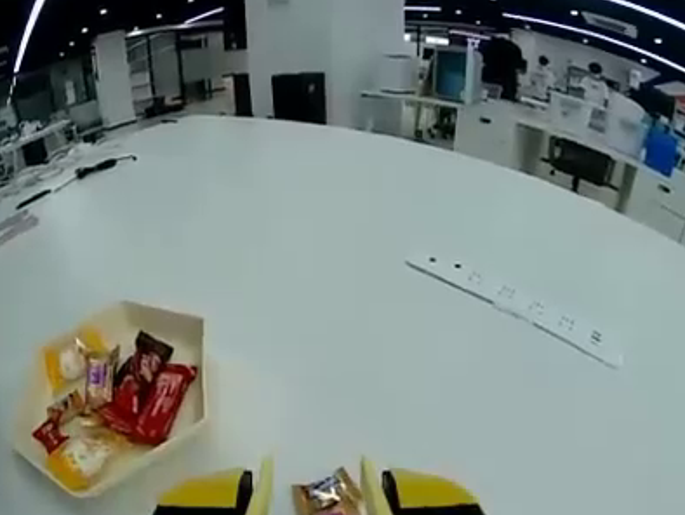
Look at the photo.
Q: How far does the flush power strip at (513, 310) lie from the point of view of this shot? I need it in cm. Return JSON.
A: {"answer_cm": 39.1}
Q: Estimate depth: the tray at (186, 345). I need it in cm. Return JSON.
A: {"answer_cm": 31.8}
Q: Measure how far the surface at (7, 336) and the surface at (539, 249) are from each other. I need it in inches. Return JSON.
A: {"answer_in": 30.8}
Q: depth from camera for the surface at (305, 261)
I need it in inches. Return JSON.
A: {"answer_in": 18.4}
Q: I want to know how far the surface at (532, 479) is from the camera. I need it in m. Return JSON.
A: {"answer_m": 0.214}
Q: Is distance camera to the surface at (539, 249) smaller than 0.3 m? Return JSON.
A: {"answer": false}
